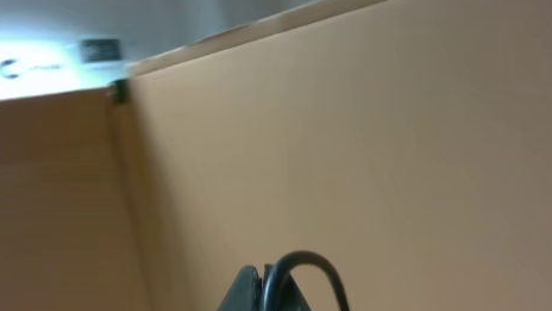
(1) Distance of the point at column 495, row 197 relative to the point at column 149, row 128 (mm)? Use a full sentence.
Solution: The point at column 149, row 128 and the point at column 495, row 197 sit about 803 mm from each other.
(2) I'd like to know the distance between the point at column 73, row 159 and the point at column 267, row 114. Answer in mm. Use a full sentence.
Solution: The vector from the point at column 73, row 159 to the point at column 267, row 114 has a length of 494 mm.
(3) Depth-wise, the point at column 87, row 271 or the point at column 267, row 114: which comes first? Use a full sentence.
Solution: Of the point at column 267, row 114 and the point at column 87, row 271, the one nearer the lens is the point at column 267, row 114.
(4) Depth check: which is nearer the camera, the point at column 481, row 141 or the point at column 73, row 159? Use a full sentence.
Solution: Comparing the point at column 481, row 141 with the point at column 73, row 159, the nearer to the camera is the point at column 481, row 141.
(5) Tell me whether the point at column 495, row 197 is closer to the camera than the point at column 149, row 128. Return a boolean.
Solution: true
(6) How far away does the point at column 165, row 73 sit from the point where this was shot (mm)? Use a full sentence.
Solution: Along the camera's viewing axis, the point at column 165, row 73 is 914 mm out.
